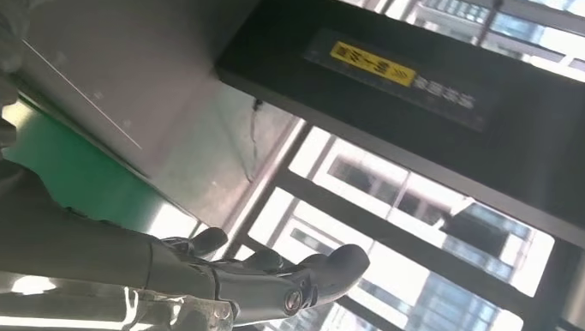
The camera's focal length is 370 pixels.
Question: What distance separates the point at (265, 77) from the camera (inches)? No need to be exact. Just the number.
Answer: 16

Question: I want to know how far the point at (313, 67) is from the camera. Answer in inches. No need to be exact. Just the number.
Answer: 16

Question: How far is the point at (576, 117) away from the point at (552, 130) (inches)? No need to be exact. Just the number.
Answer: 1

